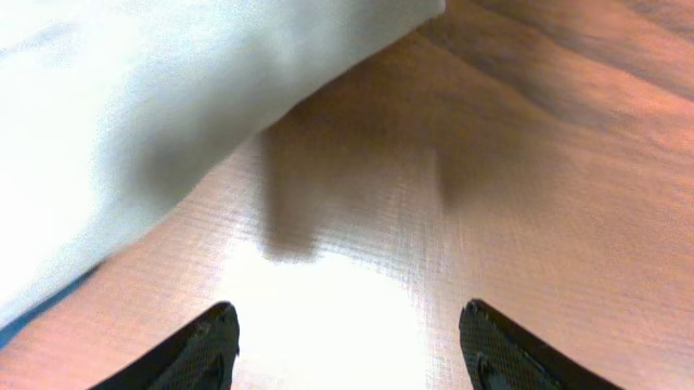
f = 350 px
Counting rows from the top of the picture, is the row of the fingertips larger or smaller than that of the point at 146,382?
Smaller

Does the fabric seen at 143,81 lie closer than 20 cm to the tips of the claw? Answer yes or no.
Yes

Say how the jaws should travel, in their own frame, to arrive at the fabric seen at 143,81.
Left by 6.8 cm, up by 5.5 cm, forward by 5.0 cm

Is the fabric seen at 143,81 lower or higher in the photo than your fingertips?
Higher

